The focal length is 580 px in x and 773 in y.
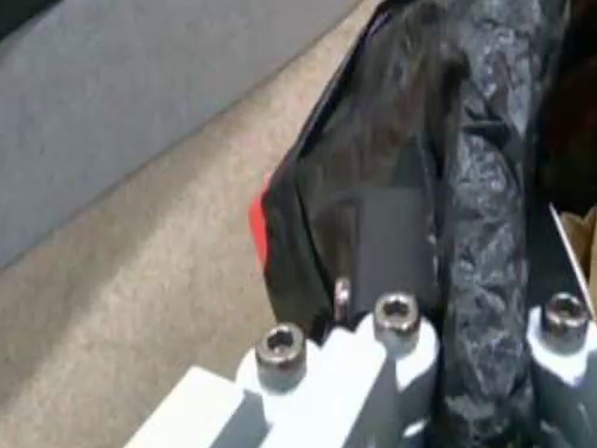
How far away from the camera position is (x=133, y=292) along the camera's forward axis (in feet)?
1.848

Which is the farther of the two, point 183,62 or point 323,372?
point 183,62

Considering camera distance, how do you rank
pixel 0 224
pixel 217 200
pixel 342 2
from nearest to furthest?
pixel 0 224
pixel 217 200
pixel 342 2

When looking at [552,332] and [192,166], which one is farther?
[192,166]

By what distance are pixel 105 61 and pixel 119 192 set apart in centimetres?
12.3

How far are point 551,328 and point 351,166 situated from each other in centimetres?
5.9

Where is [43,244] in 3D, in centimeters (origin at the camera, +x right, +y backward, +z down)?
(-23.4, -58.4, 1.3)

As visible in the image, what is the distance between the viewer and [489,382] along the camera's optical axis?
0.266ft

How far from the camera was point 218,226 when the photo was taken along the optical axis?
598mm

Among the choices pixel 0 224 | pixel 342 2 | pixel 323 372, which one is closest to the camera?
pixel 323 372

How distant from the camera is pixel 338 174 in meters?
0.139

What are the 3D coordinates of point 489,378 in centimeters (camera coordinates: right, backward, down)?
(2.8, -8.1, 1.7)

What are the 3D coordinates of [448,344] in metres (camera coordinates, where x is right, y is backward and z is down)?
(0.023, -0.086, 0.014)

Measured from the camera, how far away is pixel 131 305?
0.557 m

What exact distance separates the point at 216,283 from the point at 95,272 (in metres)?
0.111

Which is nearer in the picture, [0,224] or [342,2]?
[0,224]

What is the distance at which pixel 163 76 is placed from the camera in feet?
1.901

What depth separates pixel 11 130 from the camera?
49.6cm

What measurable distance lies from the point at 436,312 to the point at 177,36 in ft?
1.690

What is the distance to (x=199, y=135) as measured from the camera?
65.4 centimetres

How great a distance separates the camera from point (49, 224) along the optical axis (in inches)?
22.71

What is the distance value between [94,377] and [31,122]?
0.166 metres

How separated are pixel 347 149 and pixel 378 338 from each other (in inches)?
2.20
